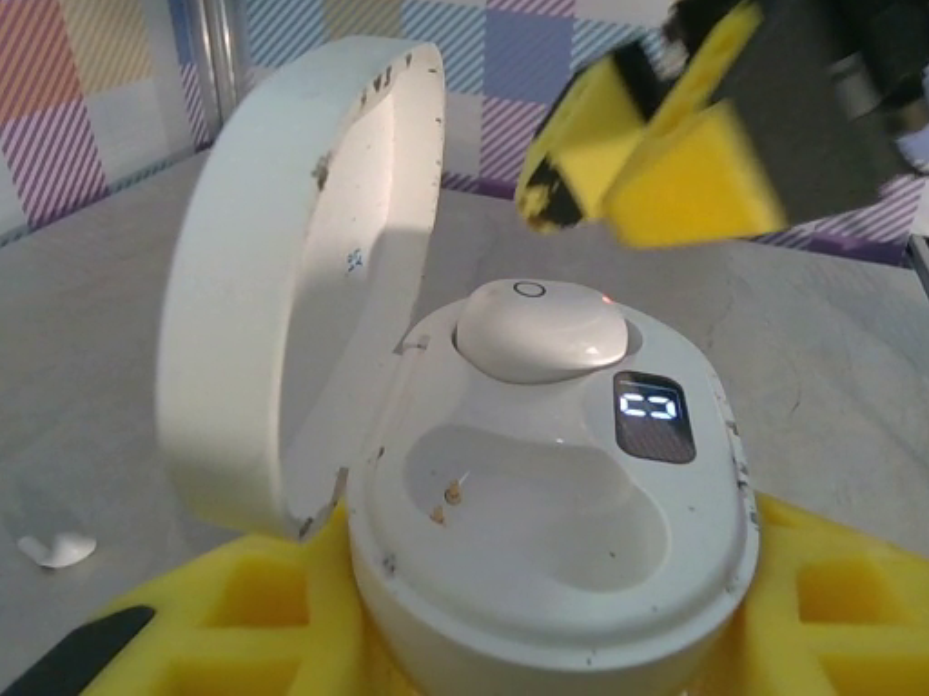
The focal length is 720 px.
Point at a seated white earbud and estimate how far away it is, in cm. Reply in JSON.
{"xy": [537, 334], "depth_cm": 8.1}
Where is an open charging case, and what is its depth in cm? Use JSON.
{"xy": [523, 553], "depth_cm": 5.9}
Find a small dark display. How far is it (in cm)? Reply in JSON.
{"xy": [646, 417], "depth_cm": 7.6}
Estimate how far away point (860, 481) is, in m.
0.39
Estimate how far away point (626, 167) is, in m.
0.18
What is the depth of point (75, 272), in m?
0.51
